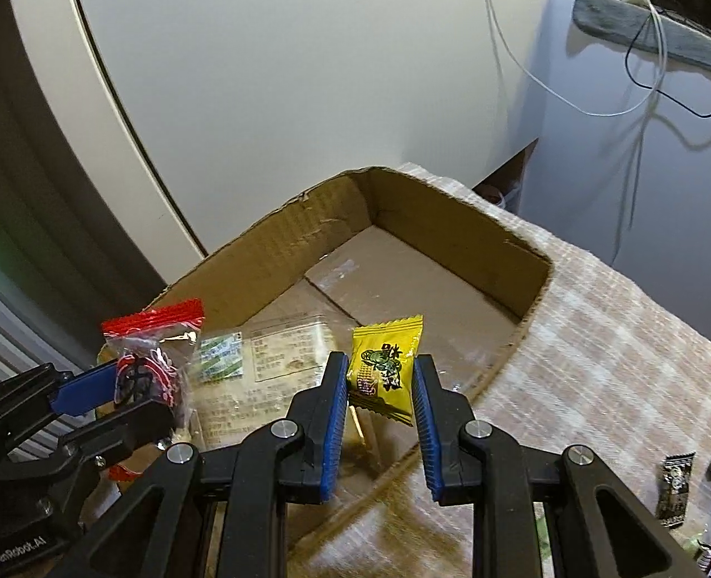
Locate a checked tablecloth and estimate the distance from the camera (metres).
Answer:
[624, 371], 0.171 metres

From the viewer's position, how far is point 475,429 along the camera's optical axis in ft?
0.251

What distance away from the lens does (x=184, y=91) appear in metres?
0.180

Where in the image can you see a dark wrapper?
(677, 488)

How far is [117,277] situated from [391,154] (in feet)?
1.126

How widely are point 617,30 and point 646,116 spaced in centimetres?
15.1

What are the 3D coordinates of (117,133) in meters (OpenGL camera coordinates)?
(-0.152, 0.095, -0.160)

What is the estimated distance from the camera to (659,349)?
171 mm

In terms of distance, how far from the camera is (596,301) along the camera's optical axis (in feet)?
0.676

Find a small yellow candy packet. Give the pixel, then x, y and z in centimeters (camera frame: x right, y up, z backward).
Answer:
(385, 365), at (1.0, -2.6, -11.5)

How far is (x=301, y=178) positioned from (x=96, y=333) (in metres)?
0.326

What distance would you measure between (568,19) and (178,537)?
2.248ft

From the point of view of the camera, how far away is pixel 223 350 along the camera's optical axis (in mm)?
194

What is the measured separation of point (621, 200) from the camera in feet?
1.609

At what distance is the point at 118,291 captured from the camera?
336 mm

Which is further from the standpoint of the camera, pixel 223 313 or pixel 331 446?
pixel 223 313

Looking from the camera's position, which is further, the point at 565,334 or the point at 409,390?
the point at 565,334

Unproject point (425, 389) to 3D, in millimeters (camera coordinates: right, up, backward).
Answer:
(20, -30, -97)

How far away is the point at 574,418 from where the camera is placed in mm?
165

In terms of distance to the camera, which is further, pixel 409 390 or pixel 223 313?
pixel 223 313
